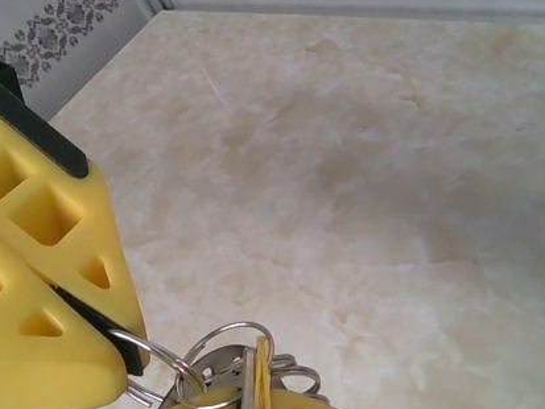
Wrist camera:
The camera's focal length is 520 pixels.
Is the surface at column 329, row 145 farther from the camera than the spot seen at column 257, row 377, or is it the other way around?
I'd go with the surface at column 329, row 145.
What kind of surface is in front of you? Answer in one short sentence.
It is a flat, beige, marble-patterned surface like a countertop.
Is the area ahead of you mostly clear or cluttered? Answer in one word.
Clear
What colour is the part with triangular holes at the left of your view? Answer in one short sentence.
It is yellow, with black strips.
